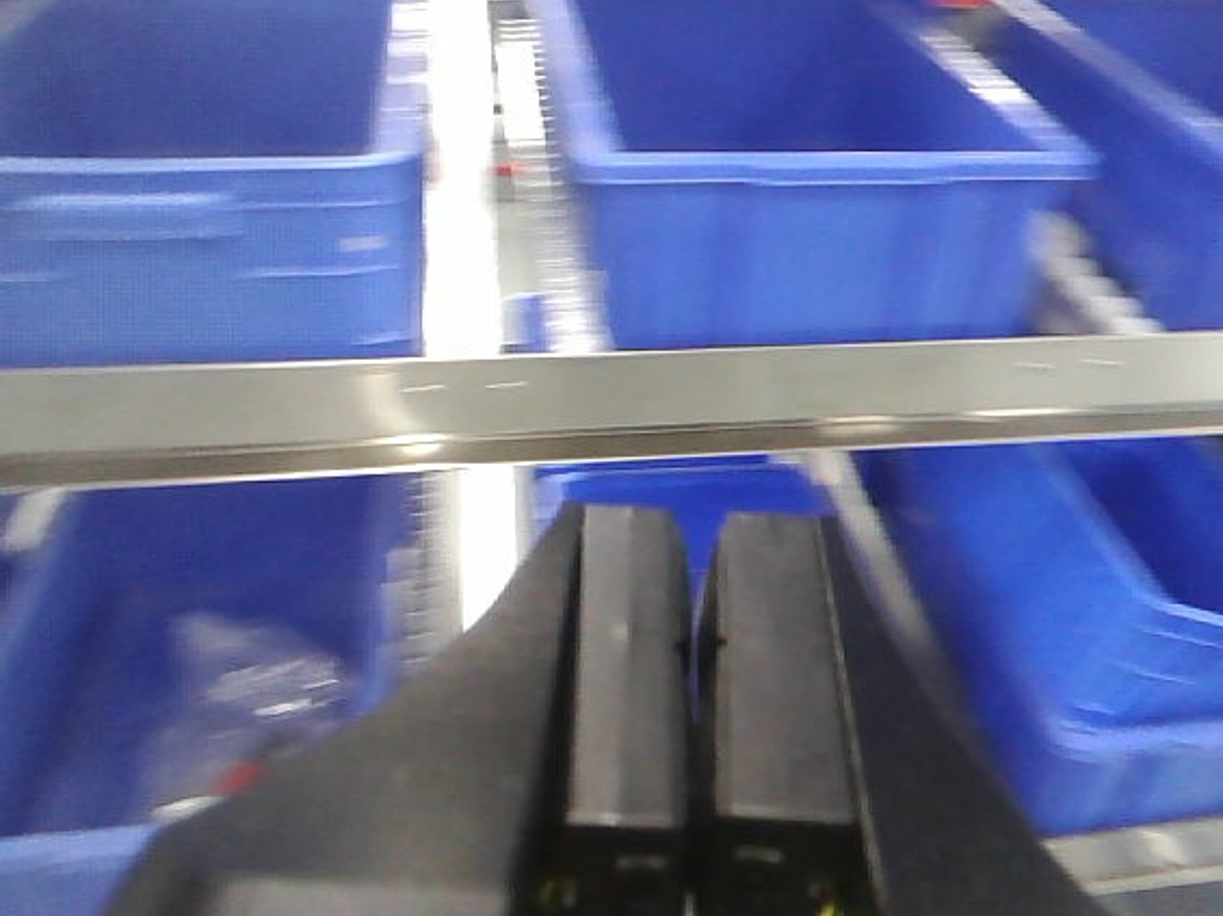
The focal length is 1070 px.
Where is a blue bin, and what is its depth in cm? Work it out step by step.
Position in the image: (801, 169)
Opposite edges: (569, 167), (1083, 150)
Span in pixels = √((1083 − 569)² + (167 − 150)²) = 514 px
True span ≈ 36.3 cm
Depth = focal length × true span / span in pixels = 1070 × 36.3 / 514 = 75.6 cm
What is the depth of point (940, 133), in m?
0.941
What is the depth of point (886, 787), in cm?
7.6
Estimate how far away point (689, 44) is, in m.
1.098
